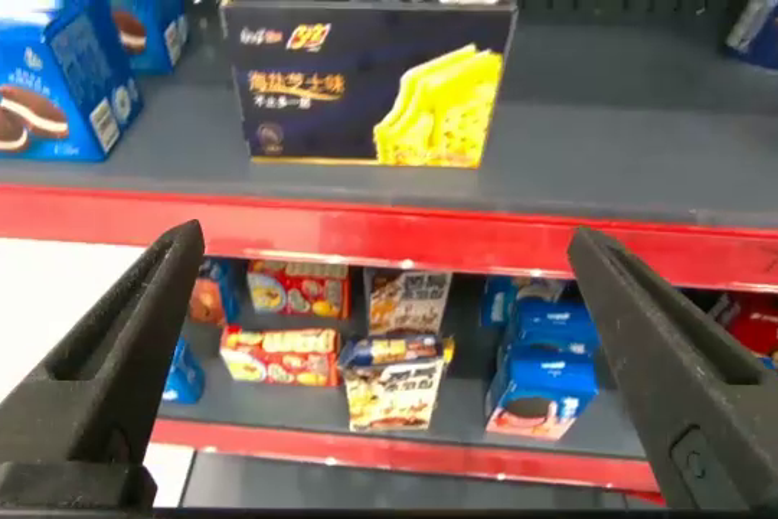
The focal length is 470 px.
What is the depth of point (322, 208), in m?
0.29
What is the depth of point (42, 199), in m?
0.30
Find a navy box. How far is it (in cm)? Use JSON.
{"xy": [370, 80], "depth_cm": 27.6}
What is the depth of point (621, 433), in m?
0.62
